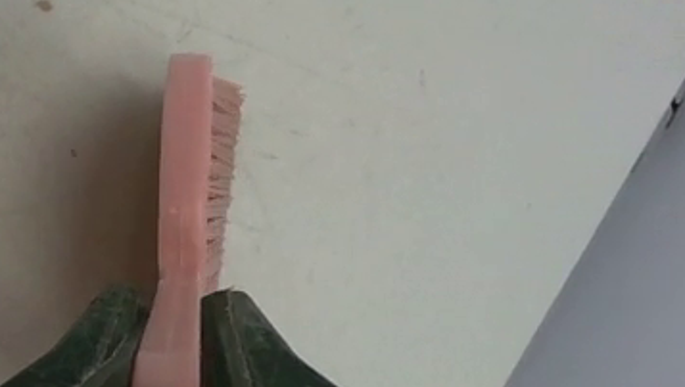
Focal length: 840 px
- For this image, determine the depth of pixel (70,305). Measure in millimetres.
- 240 mm.
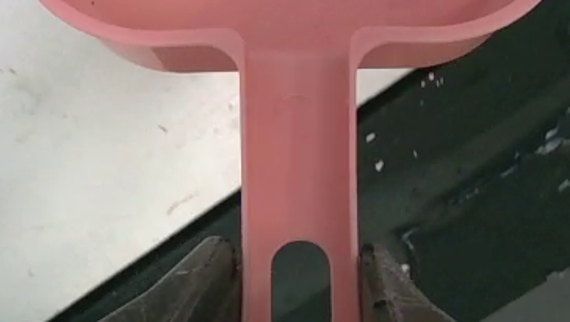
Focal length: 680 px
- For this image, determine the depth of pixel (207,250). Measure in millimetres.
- 132 mm.
